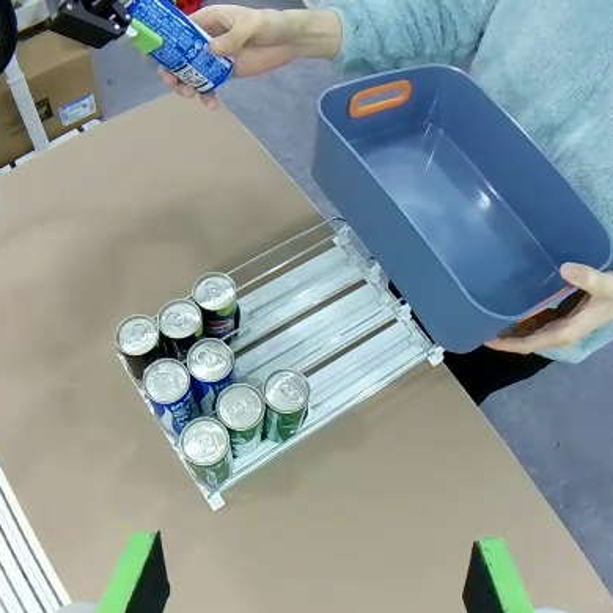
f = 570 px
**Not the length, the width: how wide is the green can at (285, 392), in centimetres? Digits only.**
4.3

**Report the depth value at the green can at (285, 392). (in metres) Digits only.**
0.603

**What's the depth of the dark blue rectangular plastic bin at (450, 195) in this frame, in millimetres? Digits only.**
589

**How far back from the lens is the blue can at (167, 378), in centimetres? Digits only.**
59.4

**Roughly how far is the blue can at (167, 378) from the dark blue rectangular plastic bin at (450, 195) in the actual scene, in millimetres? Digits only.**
370

